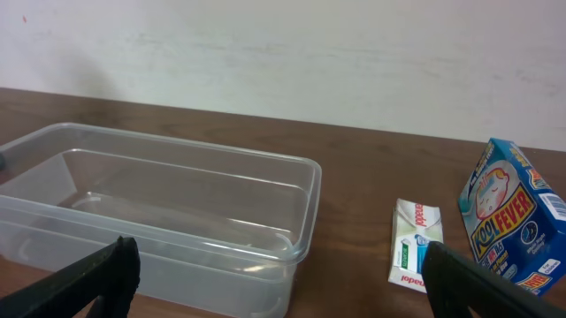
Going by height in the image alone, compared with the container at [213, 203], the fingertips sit lower.
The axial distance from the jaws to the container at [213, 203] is 0.22 metres.
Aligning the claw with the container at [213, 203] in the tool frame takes 0.08 metres left and 0.12 metres down.
